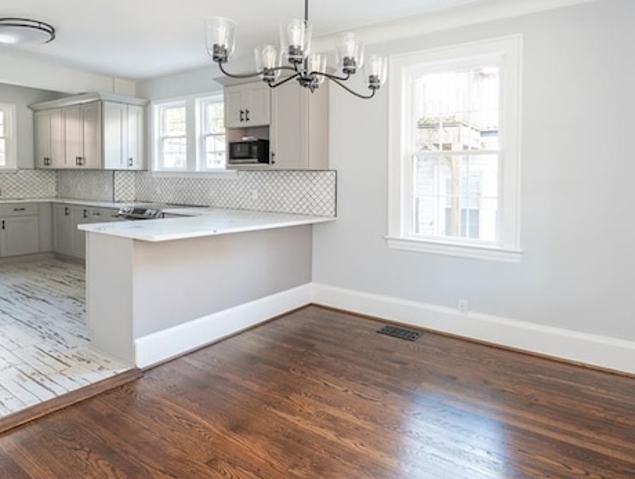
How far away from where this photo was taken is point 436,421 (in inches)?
101

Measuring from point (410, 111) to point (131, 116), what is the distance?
4029 mm

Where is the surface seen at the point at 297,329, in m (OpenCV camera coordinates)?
(-0.18, 0.77, 4.02)

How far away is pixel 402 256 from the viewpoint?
416 centimetres

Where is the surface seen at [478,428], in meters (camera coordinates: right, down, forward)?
(0.84, 0.99, 2.51)

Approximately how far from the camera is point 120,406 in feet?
8.63

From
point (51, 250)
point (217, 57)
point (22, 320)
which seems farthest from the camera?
point (51, 250)

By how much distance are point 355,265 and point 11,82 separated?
4.45 metres

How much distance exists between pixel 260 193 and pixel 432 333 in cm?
236

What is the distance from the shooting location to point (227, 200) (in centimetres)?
546

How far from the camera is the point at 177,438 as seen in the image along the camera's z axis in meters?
2.34

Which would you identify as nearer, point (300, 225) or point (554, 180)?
point (554, 180)

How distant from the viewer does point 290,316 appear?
14.3 ft

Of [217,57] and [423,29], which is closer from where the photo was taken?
[217,57]

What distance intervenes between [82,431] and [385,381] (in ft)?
5.83

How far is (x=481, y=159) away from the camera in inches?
147

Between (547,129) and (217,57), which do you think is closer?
(217,57)

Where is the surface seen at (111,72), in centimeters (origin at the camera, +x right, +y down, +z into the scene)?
(-271, -219, 591)

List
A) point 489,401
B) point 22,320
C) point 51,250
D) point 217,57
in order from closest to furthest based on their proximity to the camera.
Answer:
point 217,57 → point 489,401 → point 22,320 → point 51,250

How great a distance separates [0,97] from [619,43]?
763 centimetres

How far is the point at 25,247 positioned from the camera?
21.8ft

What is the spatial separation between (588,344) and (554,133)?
151cm

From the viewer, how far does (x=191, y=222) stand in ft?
11.9
